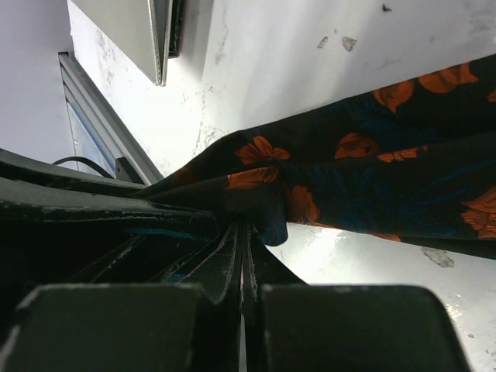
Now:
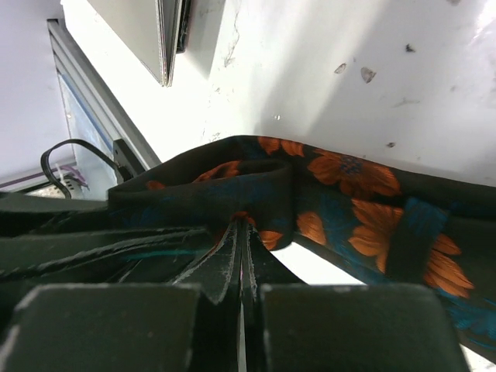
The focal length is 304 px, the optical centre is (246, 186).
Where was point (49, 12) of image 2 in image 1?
[61, 46]
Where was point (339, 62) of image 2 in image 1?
[320, 36]
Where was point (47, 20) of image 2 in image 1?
[58, 53]
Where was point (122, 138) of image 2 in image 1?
[124, 156]
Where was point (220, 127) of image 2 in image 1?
[214, 126]
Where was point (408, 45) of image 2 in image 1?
[383, 5]
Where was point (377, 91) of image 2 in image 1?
[360, 58]
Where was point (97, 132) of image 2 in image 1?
[101, 154]
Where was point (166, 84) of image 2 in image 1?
[160, 82]
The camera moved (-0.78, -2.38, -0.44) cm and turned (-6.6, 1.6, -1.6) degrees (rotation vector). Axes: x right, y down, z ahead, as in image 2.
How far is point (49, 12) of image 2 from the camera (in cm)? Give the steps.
Match in image 1: (61, 46)
Lens distortion: small
With the camera's turn undone = (61, 46) rotated by (6.6, -1.6, 1.6) degrees = (41, -8)
Parallax in y = -8 - 12 = -20 px
Pixels from centre = -8 - 186 = -194 px
Depth = (focal length * move down - pixels from centre * move ahead) / parallax = (304 * (-2.38) - (-194) * (-0.44)) / (-20) = (-723.52 - 85.36) / (-20) = -808.88 / (-20) = 40.4 cm
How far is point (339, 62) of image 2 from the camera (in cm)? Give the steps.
Match in image 1: (320, 36)
Lens distortion: small
With the camera's turn undone = (320, 36) rotated by (6.6, -1.6, 1.6) degrees = (321, -7)
Parallax in y = -7 - 62 = -69 px
Pixels from centre = -7 - 186 = -193 px
Depth = (focal length * move down - pixels from centre * move ahead) / parallax = (304 * (-2.38) - (-193) * (-0.44)) / (-69) = (-723.52 - 84.92) / (-69) = -808.44 / (-69) = 11.7 cm
